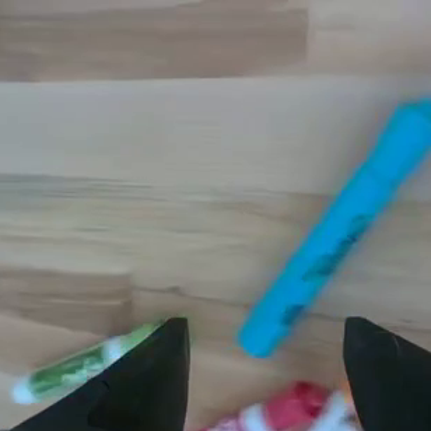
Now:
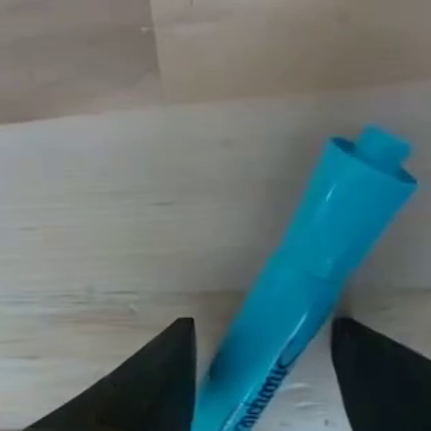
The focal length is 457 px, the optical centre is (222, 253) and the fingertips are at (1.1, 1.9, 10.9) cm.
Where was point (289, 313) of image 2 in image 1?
[365, 201]
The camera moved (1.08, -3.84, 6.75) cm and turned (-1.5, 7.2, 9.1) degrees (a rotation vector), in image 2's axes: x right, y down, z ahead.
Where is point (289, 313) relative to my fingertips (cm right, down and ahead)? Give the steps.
In image 1: (365, 201)
Lens distortion: small
Corrected for the turn = (365, 201) rotated by (1.5, -7.2, -9.1) degrees = (294, 174)
Shift in y = 174 - 313 = -139 px
Pixels from centre = 174 - 253 = -79 px
Depth = (focal length * move down - pixels from centre * move ahead) / shift = (457 * (-3.84) - (-79) * 6.75) / (-139) = (-1754.88 - (-533.25)) / (-139) = -1221.63 / (-139) = 8.8 cm
Right of the camera = (x - centre x) * depth / focal length = (289 - 222) * 8.8 / 457 = 1.3 cm
Down from the camera = (y - centre y) * depth / focal length = (313 - 253) * 8.8 / 457 = 1.2 cm
From the fingertips = (right, down, depth) - fingertips = (1.3, 1.2, 8.8) - (1.1, 1.9, 10.9) = (0.2, -0.7, -2.1) cm
Between the fingers? maybe
